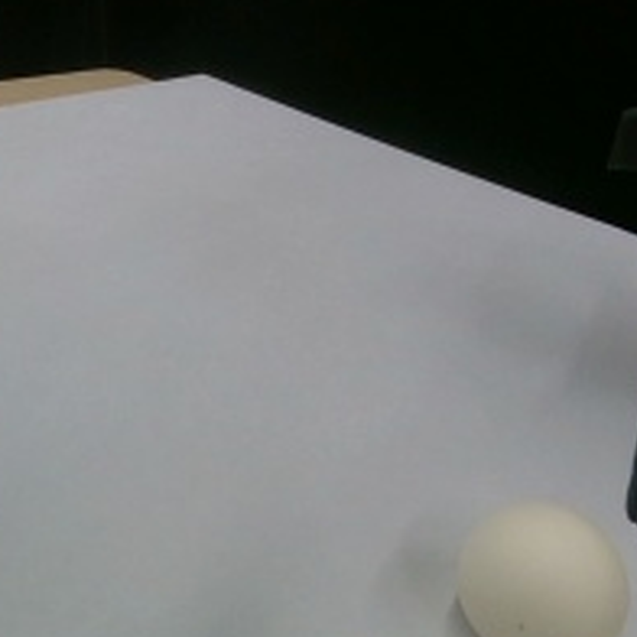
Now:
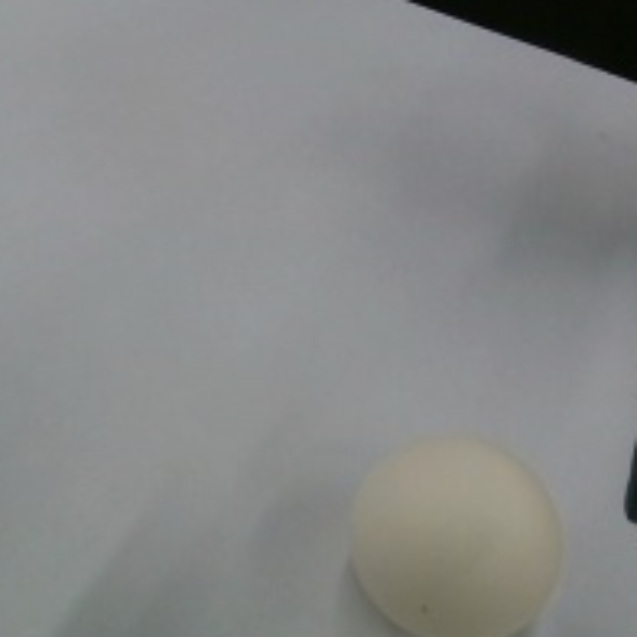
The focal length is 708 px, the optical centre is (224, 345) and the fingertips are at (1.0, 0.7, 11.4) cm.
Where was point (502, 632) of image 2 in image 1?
out of view
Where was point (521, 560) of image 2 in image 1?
[594, 595]
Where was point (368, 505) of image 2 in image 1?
[470, 550]
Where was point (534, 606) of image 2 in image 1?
out of view
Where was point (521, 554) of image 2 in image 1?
[594, 590]
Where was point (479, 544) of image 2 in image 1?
[560, 578]
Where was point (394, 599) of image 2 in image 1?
[495, 622]
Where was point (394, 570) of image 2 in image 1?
[494, 598]
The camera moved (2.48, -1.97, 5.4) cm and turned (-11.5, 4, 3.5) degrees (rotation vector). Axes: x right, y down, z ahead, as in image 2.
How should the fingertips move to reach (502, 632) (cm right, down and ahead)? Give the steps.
Same point in image 1: out of view, so can't triangulate
Depth by eye ~ 12.8 cm
Right of the camera = (x - centre x) * depth / focal length = (502 - 224) * 12.8 / 708 = 5.0 cm
Down from the camera = (y - centre y) * depth / focal length = (632 - 345) * 12.8 / 708 = 5.2 cm
From the fingertips = (right, down, depth) - fingertips = (5.0, 5.2, 12.8) - (1.0, 0.7, 11.4) = (4.0, 4.5, 1.4) cm
Would closing now pinch that exact spot? no
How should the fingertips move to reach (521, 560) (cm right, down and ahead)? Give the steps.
Same point in image 1: (594, 595)
Lens distortion: small
Without the rotation = (594, 595) rotated by (11.5, -4, -3.5) degrees = (528, 419)
Shift in y = 419 - 560 = -141 px
Pixels from centre = 419 - 345 = 74 px
Depth = (focal length * move down - pixels from centre * move ahead) / shift = (708 * (-1.97) - 74 * 5.4) / (-141) = (-1394.76 - 399.6) / (-141) = -1794.36 / (-141) = 12.7 cm
Right of the camera = (x - centre x) * depth / focal length = (521 - 224) * 12.7 / 708 = 5.3 cm
Down from the camera = (y - centre y) * depth / focal length = (560 - 345) * 12.7 / 708 = 3.9 cm
From the fingertips = (right, down, depth) - fingertips = (5.3, 3.9, 12.7) - (1.0, 0.7, 11.4) = (4.3, 3.2, 1.3) cm
Would closing now pinch that exact spot? no
